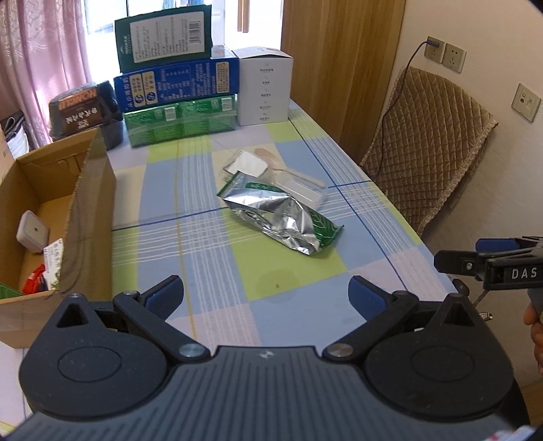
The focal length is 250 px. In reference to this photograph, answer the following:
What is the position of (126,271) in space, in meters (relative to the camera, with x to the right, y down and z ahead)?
(-0.205, 0.081, 0.322)

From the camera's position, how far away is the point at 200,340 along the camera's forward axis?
0.27 meters

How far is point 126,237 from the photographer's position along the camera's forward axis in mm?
366

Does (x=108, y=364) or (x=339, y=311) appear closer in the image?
(x=108, y=364)

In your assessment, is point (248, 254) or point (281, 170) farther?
point (281, 170)

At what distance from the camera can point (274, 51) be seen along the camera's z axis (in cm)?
53.9

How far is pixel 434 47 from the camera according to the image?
0.58 metres

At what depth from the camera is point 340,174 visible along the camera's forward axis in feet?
1.63

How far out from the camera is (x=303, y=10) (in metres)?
0.57

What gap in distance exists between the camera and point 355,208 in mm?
436

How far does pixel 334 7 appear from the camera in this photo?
575 mm

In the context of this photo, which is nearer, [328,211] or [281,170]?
[328,211]

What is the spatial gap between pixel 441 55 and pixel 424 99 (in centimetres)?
19.1

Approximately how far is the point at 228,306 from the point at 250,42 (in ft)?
3.19

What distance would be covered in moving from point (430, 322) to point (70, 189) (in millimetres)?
585

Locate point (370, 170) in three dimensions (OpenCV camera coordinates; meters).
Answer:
(0.443, -0.193, 1.005)

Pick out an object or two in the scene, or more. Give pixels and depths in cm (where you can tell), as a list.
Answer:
- clear packet [299,187]
- checked cloth [190,244]: 36.6 cm

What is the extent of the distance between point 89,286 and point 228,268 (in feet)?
0.61
